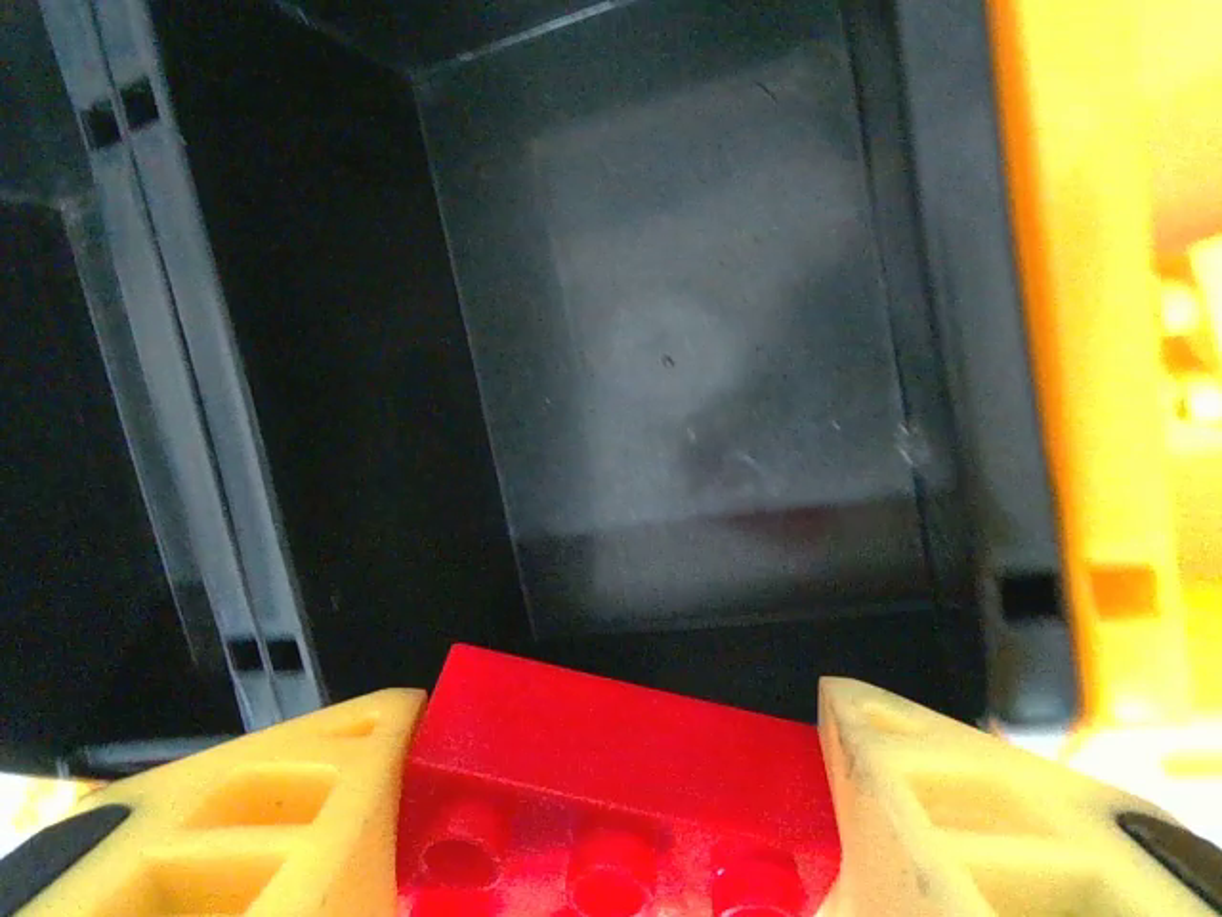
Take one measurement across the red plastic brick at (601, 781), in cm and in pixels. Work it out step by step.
Physical span ≈ 4.5 cm
Edges: (405, 781), (825, 781)
Apparent span = 825 - 405 = 420 px
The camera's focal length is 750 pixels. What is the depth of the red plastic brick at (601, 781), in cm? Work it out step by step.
Distance from the camera = focal length × physical span / apparent span = 750 × 4.5 / 420 = 8.0 cm
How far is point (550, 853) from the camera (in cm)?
7.8
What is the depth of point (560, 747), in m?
0.08
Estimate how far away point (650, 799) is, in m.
0.08
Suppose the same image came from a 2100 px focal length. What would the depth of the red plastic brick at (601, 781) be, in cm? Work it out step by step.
Distance from the camera = focal length × physical span / apparent span = 2100 × 4.5 / 420 = 22.5 cm
